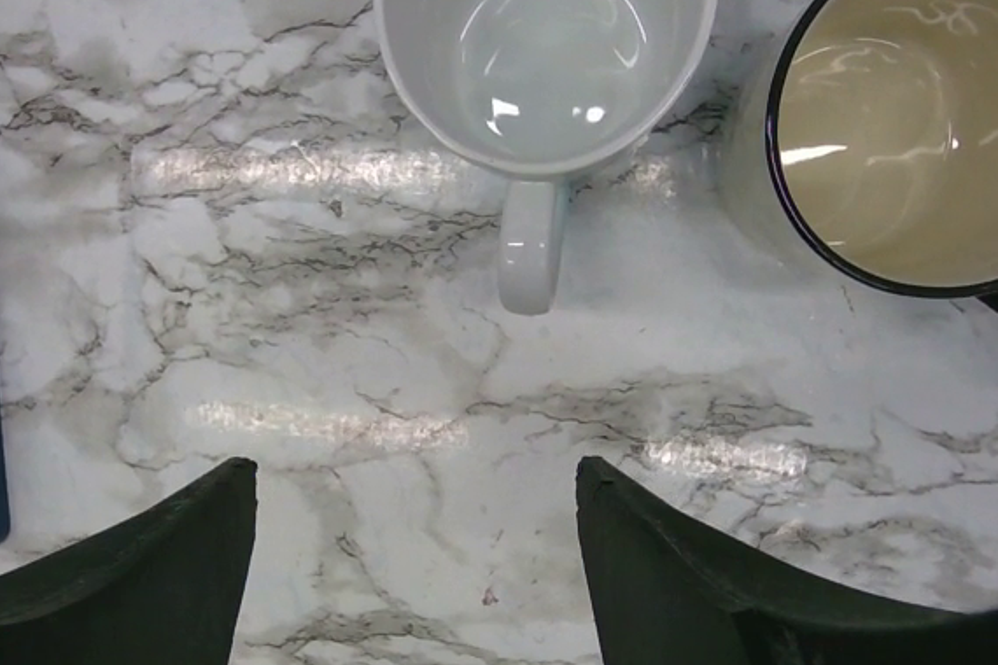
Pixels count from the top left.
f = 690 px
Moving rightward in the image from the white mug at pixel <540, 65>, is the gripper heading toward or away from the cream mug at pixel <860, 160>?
toward

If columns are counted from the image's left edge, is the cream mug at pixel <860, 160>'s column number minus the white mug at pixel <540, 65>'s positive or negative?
positive

